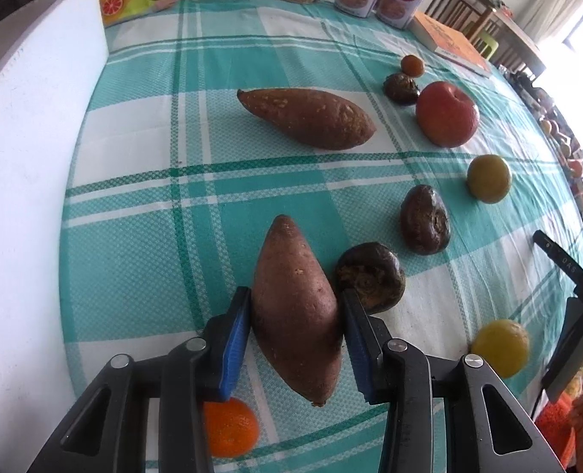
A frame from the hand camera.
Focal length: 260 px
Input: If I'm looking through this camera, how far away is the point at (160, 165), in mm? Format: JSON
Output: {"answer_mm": 151}
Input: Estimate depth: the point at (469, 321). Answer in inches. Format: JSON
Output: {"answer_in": 6.6}
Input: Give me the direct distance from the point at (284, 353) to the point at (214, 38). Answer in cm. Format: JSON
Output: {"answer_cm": 28.6}
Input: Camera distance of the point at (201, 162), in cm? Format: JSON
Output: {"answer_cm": 15.9}
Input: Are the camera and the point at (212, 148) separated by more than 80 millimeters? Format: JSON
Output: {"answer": true}
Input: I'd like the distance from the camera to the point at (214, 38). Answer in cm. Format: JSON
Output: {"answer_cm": 20.9}
